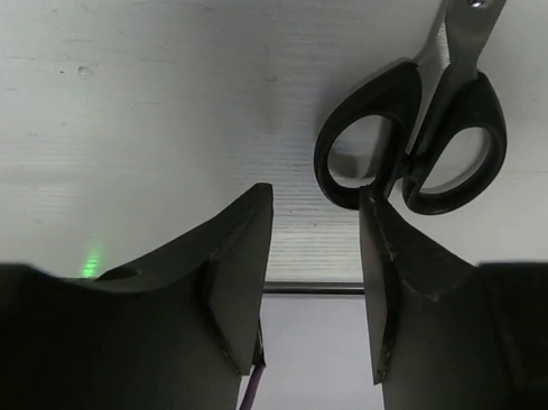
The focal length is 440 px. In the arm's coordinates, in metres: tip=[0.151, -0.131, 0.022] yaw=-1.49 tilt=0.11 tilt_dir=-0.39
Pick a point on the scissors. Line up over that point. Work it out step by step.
Scissors: at (445, 84)
Spot straight below the gripper: (313, 176)
Error right in the image ≈ 0.040 m
Error up in the image ≈ 0.038 m
Image right, in the arm's axes = (cos(yaw), sin(yaw)) = (cos(-1.49), sin(-1.49)) = (0.081, -0.997)
Image up, in the arm's axes = (-sin(yaw), cos(yaw)) = (0.997, 0.081)
Move = error right * image right + error up * image up = 0.040 * (0.081, -0.997) + 0.038 * (0.997, 0.081) = (0.041, -0.037) m
Goal = tip + move = (0.151, -0.131) + (0.041, -0.037) = (0.192, -0.168) m
Length of the move = sqrt(0.041^2 + (-0.037)^2) = 0.055 m
Lined up before moving (within 0.02 m)? 0.055 >= 0.02, so no
